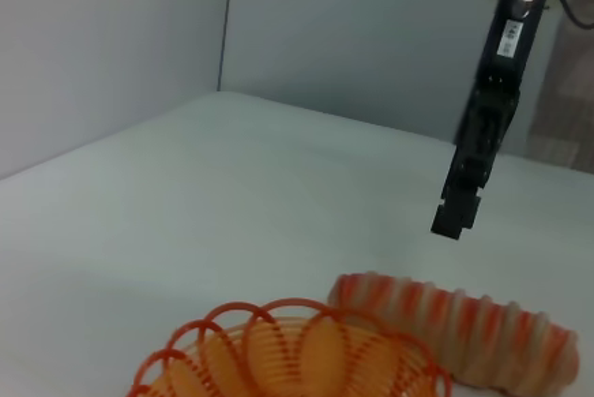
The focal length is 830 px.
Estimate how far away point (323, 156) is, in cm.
75.1
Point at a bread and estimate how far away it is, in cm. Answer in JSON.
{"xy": [459, 329], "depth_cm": 43.5}
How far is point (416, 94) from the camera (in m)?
0.856
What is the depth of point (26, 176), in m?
0.640
